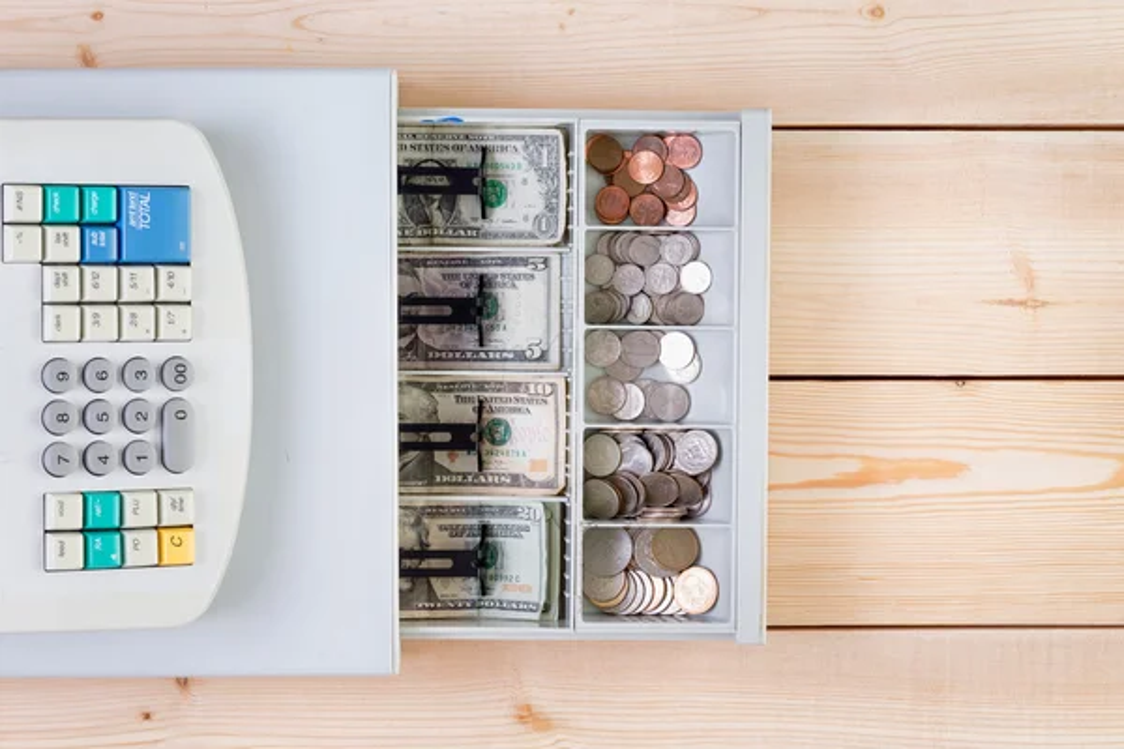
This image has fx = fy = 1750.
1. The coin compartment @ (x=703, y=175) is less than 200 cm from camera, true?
Yes
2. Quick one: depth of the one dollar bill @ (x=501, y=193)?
95.9 cm
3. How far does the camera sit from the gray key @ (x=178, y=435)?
86.4 cm
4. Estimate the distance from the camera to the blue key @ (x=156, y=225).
86.4 cm
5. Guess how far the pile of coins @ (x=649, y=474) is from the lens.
97.7 cm
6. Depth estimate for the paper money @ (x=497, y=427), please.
96.6 cm
